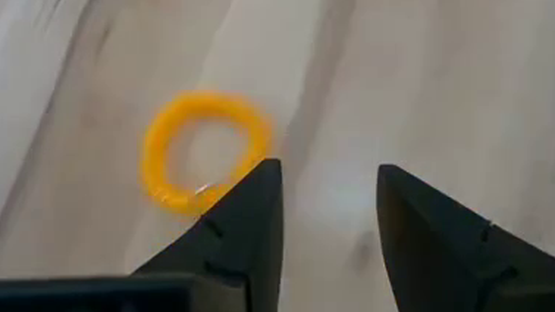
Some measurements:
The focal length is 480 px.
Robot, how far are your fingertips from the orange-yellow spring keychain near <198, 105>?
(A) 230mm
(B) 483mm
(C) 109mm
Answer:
C
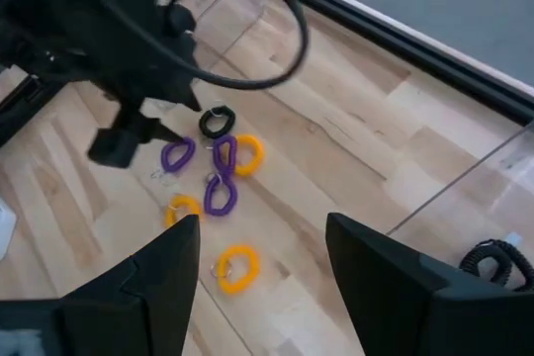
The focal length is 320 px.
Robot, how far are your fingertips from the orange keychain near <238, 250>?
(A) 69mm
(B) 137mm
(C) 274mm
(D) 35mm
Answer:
C
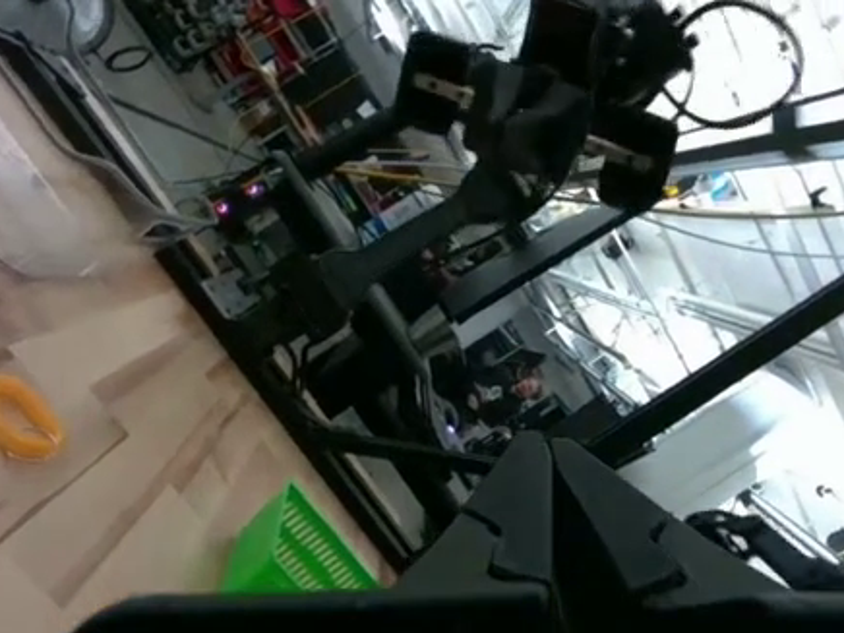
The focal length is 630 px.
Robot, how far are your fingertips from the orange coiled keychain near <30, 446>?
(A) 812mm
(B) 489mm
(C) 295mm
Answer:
C
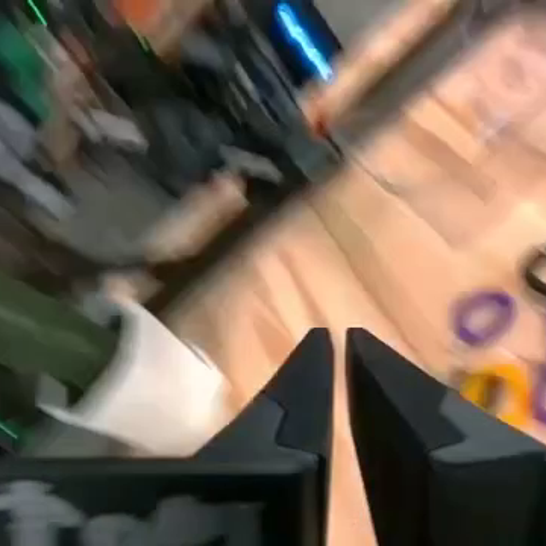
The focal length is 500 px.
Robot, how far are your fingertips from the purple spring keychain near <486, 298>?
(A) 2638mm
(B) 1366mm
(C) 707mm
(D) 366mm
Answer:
D
